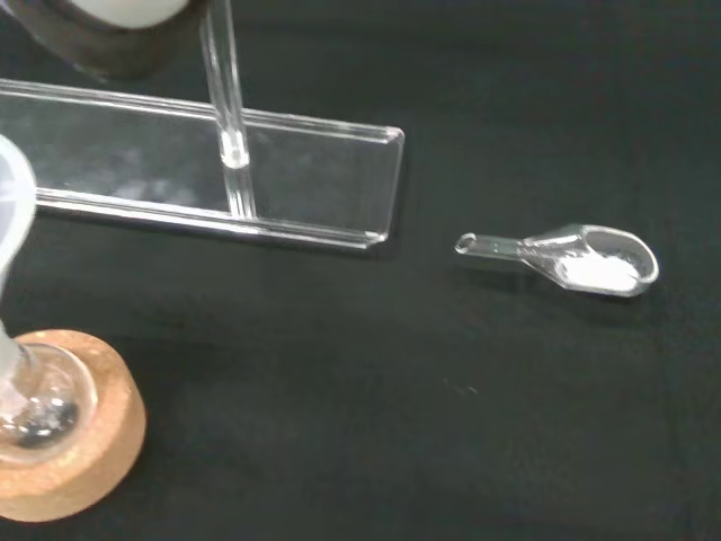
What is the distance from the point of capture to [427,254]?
0.391 metres

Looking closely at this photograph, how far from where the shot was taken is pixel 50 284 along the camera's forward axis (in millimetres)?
373

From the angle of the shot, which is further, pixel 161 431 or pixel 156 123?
pixel 156 123

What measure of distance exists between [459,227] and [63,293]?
22.2 centimetres

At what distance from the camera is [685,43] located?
0.522 metres

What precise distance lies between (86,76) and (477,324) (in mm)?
322

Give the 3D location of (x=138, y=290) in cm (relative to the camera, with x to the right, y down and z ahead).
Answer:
(-12.1, 1.0, 37.2)

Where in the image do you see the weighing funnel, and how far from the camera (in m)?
(575, 258), 0.384 m

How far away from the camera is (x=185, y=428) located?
324 mm

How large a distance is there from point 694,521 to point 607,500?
0.122ft

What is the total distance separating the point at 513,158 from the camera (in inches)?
17.36

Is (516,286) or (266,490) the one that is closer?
(266,490)

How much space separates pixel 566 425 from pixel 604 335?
59 millimetres

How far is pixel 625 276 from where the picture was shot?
380 millimetres

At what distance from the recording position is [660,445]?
0.324 m

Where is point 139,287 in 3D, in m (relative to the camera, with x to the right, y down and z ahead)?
(-0.121, 0.009, 0.373)

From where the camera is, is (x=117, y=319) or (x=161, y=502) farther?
(x=117, y=319)

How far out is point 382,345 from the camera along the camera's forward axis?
0.354m
